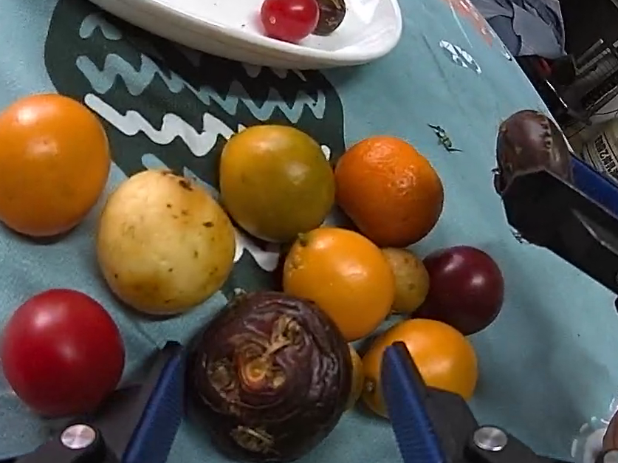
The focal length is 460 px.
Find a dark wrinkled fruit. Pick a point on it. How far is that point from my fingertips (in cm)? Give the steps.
Where the fingertips would meet: pixel (284, 352), depth: about 13.1 cm
Dark wrinkled fruit: pixel (269, 377), depth: about 10.4 cm
Forward = object depth - fingertip depth = 10.4 - 13.1 = -2.7 cm
Right of the fingertips: about -0.4 cm
Down from the fingertips: about -0.1 cm
Straight-line distance = sqrt(forward^2 + right^2 + down^2) = sqrt((-2.7)^2 + (-0.4)^2 + (-0.1)^2) = 2.7 cm
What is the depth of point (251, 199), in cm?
14.1
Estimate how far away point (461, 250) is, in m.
0.17
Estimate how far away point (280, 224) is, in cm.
14.3
